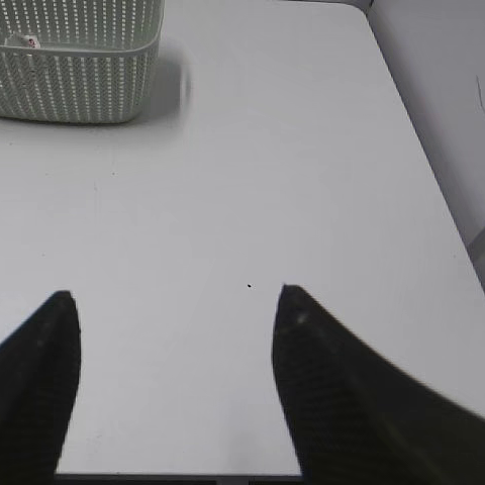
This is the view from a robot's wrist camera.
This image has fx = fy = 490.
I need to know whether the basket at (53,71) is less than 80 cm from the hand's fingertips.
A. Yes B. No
A. Yes
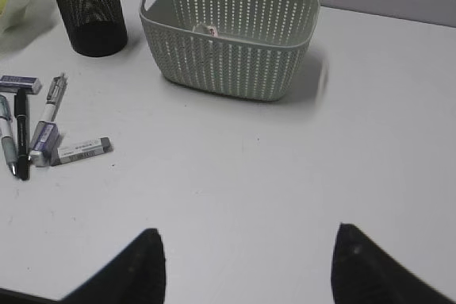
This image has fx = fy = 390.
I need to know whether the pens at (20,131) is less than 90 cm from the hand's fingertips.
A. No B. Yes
B. Yes
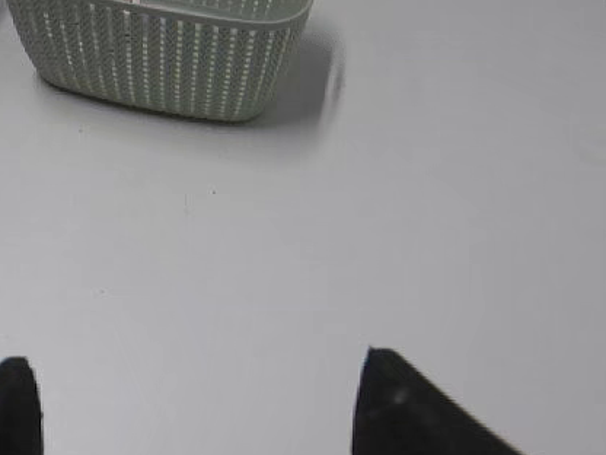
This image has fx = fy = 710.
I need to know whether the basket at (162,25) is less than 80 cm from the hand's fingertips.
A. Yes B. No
A. Yes
